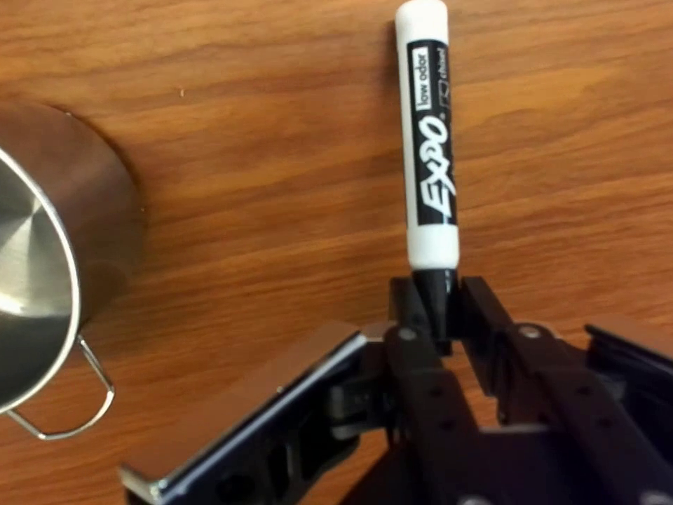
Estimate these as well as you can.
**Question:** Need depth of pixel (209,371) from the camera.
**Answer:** 24.6 cm.

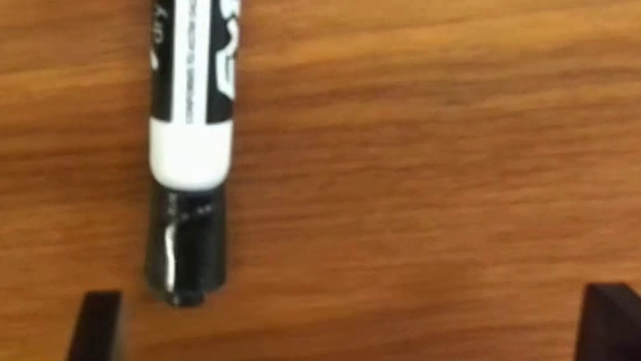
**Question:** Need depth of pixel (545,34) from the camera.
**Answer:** 20.0 cm.

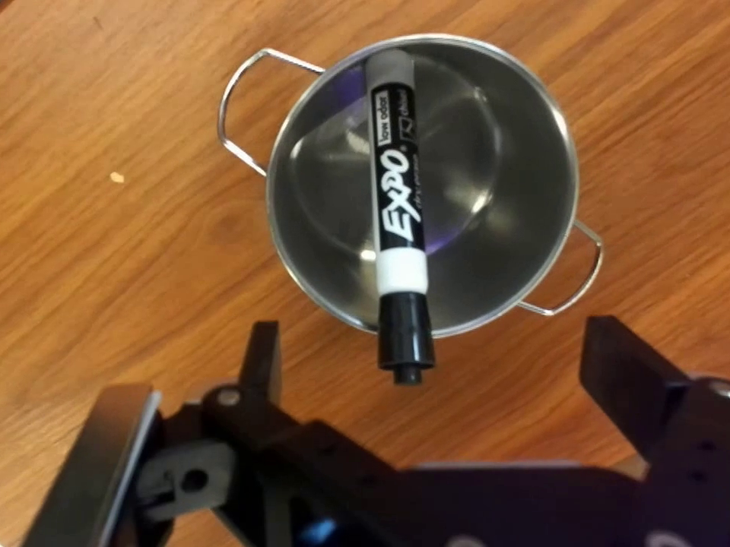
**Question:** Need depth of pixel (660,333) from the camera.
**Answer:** 28.4 cm.

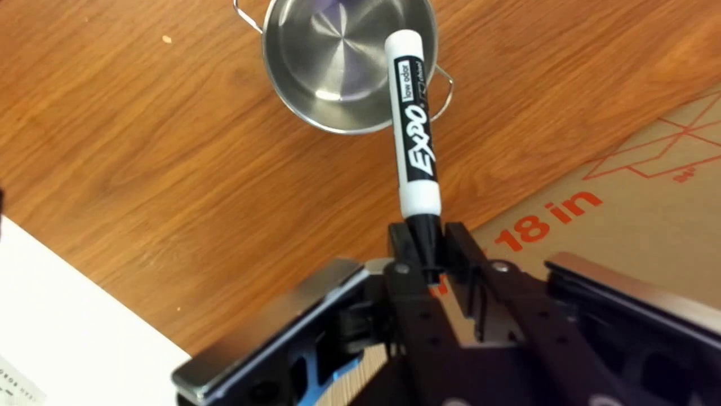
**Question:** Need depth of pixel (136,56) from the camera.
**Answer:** 28.3 cm.

